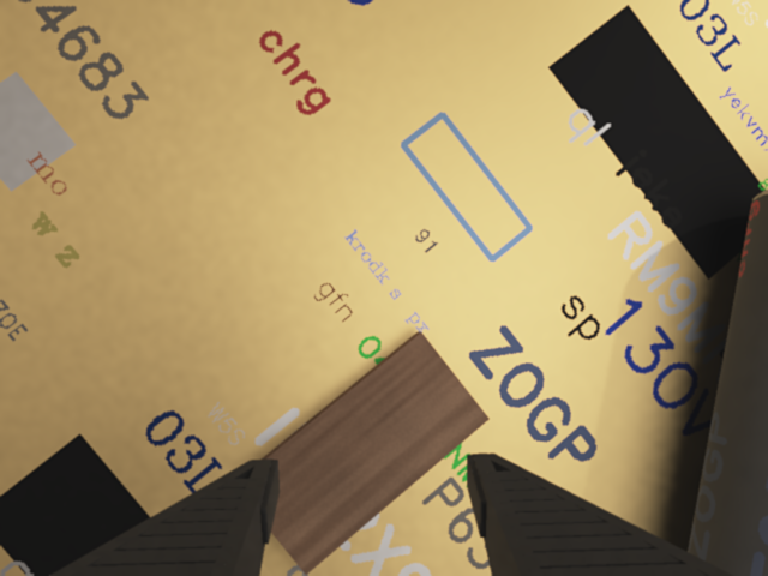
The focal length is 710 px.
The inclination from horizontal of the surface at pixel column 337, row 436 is 0 degrees.
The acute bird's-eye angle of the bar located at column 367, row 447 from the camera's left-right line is 38 degrees.
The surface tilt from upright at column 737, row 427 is 8 degrees.
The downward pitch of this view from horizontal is 82 degrees.
